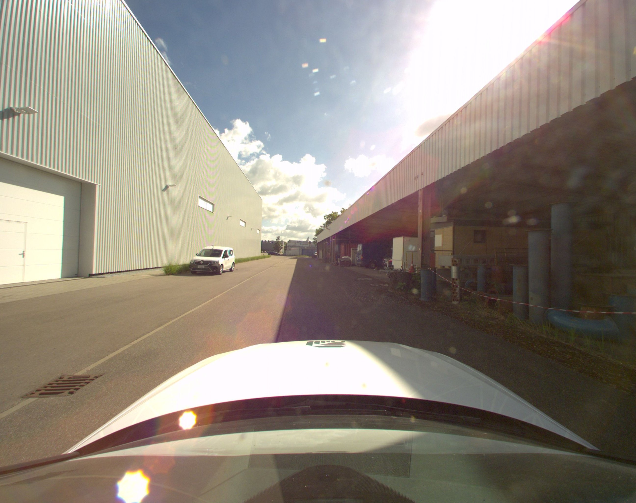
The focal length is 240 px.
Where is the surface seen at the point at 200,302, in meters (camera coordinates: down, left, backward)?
(1.62, 3.80, -7.40)

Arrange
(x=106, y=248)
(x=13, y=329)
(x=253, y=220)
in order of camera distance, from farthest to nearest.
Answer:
(x=253, y=220) → (x=106, y=248) → (x=13, y=329)

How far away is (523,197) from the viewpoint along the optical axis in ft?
45.9

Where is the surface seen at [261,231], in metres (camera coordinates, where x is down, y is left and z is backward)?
(-4.50, 15.46, -60.09)

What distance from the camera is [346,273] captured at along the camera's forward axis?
55.4 feet

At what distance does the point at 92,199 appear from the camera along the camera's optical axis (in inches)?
446

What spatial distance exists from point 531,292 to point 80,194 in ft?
56.8

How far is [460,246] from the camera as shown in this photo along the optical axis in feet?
33.5

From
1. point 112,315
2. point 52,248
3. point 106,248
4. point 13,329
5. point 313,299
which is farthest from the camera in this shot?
point 106,248

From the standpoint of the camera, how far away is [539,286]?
4846 millimetres

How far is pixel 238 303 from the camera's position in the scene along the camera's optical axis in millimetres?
7200

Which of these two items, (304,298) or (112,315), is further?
(304,298)

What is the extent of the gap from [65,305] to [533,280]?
443 inches

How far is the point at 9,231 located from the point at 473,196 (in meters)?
21.3

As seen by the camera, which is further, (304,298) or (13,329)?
(304,298)

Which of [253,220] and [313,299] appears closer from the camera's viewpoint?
[313,299]

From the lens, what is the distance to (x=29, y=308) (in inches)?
230

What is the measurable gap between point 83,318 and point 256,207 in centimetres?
4887

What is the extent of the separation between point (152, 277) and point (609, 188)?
23.0 m

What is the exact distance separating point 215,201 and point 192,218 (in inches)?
245

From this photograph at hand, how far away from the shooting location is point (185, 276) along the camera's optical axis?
1367 centimetres

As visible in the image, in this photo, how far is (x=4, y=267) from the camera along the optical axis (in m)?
8.42

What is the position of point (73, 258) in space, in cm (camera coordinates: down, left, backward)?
(36, 1151, -1103)
